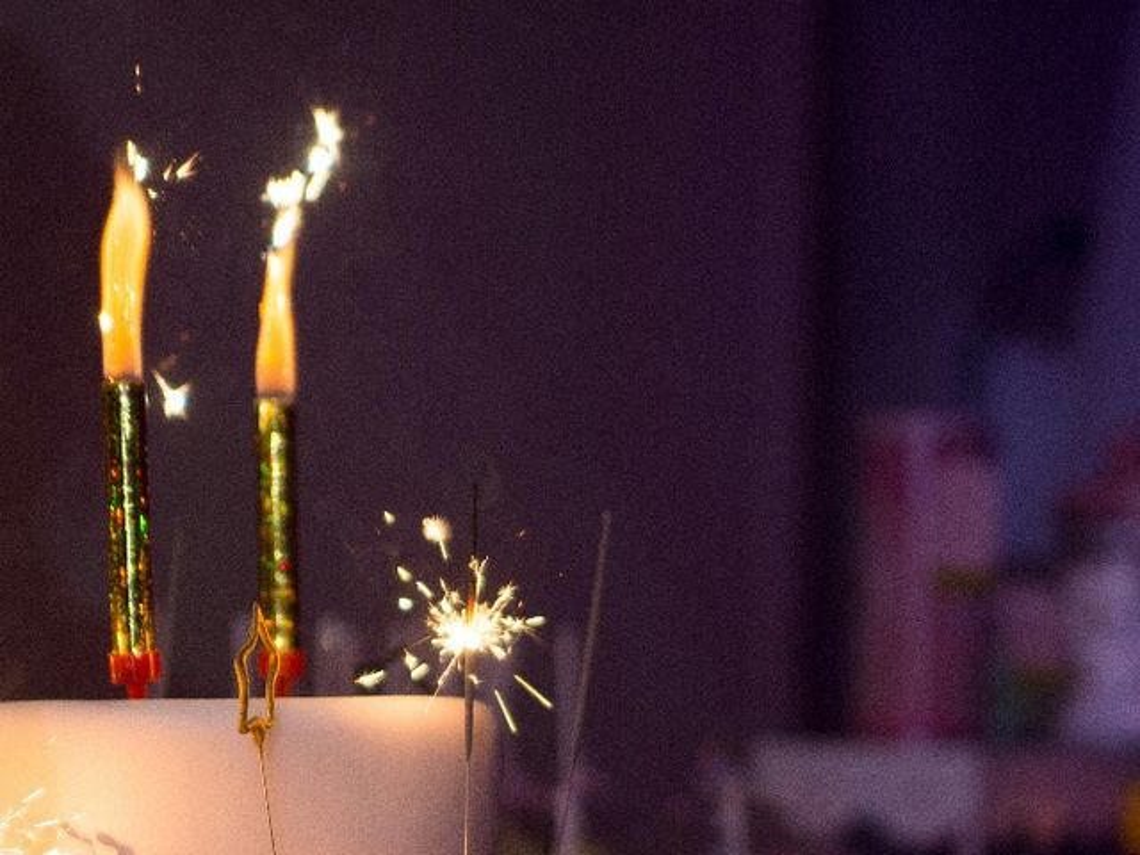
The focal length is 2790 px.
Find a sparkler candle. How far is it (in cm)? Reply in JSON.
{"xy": [282, 398], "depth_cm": 108.8}
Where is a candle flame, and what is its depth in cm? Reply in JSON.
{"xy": [123, 276], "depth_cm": 112.9}
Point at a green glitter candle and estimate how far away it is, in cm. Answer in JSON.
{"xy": [125, 439], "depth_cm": 103.0}
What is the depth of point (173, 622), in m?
1.528
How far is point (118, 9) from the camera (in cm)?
157.9
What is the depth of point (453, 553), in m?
1.611
